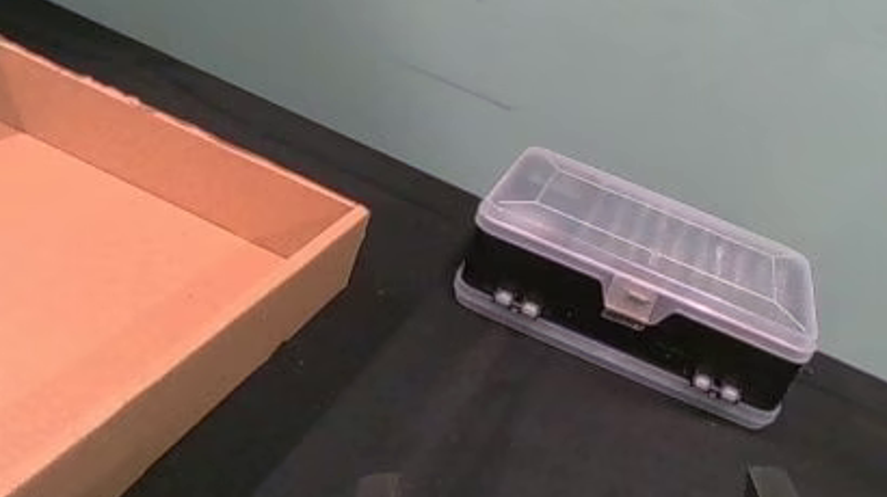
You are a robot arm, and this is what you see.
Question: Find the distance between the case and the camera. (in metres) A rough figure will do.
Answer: 0.36 metres

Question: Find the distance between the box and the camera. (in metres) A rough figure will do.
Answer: 0.23 metres

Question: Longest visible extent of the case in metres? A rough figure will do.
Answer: 0.15 metres

